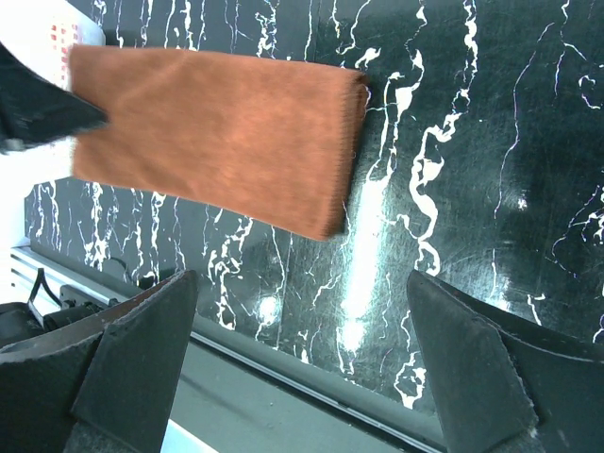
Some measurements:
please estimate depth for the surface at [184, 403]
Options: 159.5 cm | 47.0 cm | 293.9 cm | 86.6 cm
47.0 cm

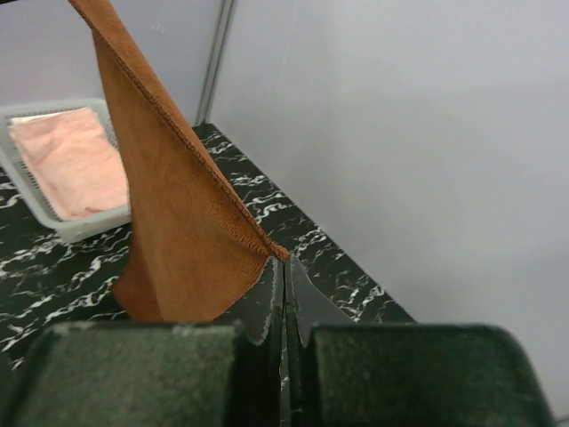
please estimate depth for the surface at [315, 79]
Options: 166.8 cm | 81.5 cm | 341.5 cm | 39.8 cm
81.5 cm

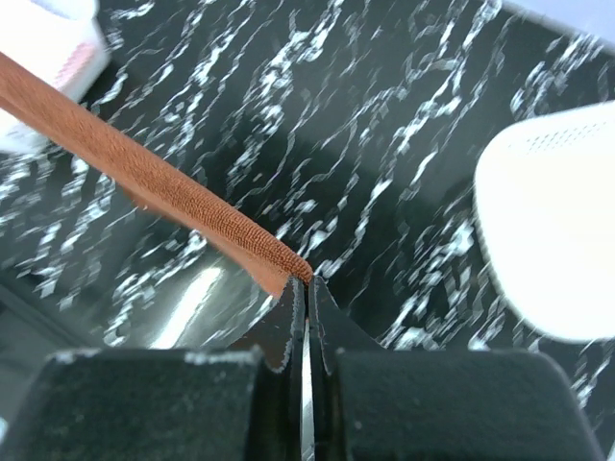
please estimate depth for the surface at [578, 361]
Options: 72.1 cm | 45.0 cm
45.0 cm

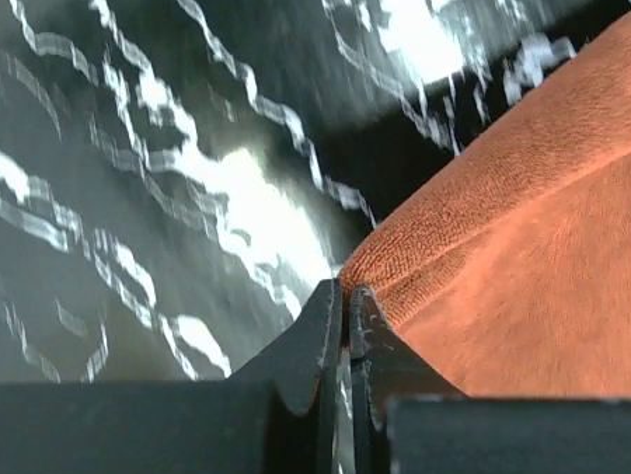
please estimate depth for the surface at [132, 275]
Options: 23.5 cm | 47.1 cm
23.5 cm

